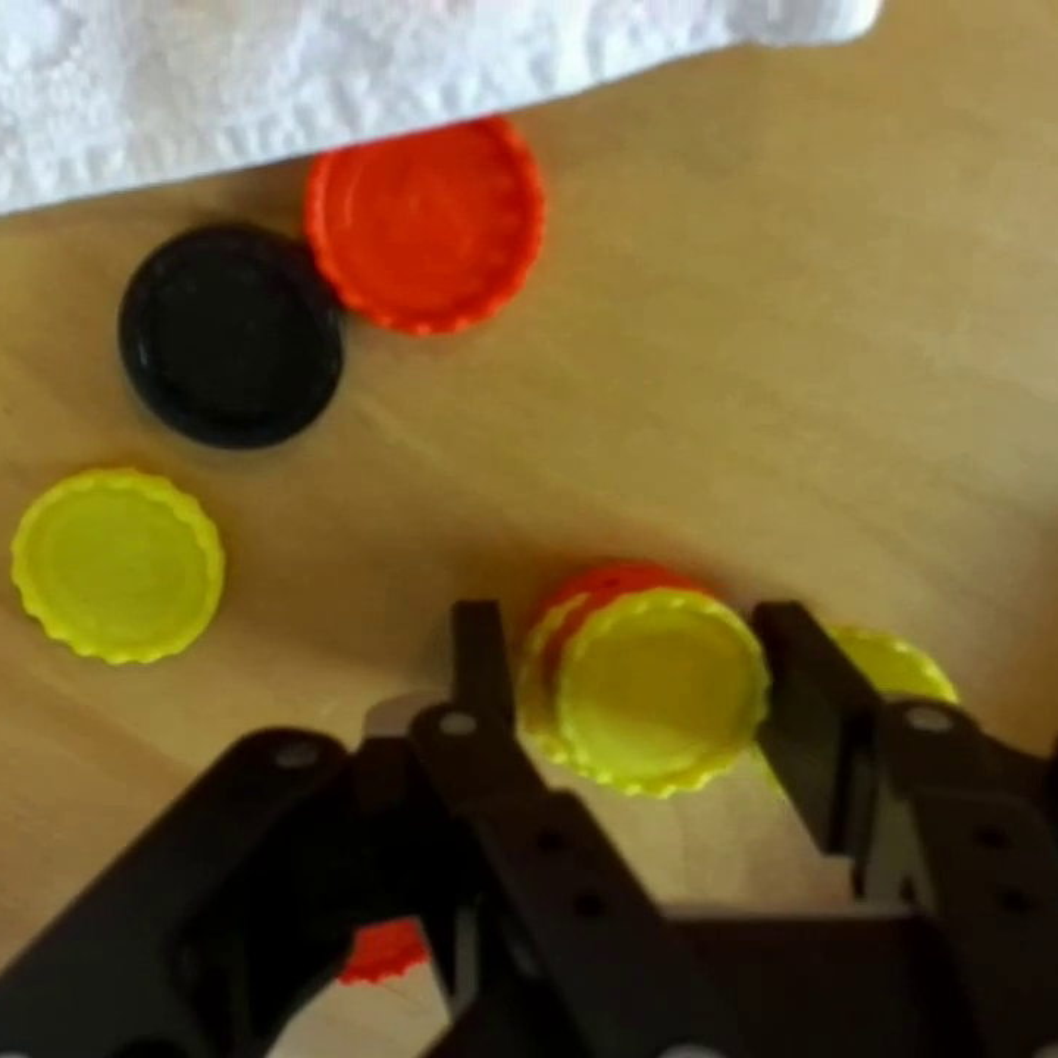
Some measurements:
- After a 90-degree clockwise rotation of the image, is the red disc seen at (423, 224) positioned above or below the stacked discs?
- above
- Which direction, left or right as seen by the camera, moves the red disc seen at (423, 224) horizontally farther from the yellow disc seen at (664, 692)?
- left
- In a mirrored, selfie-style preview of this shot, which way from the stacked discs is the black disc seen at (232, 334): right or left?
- right
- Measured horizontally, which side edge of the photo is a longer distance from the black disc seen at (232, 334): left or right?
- right
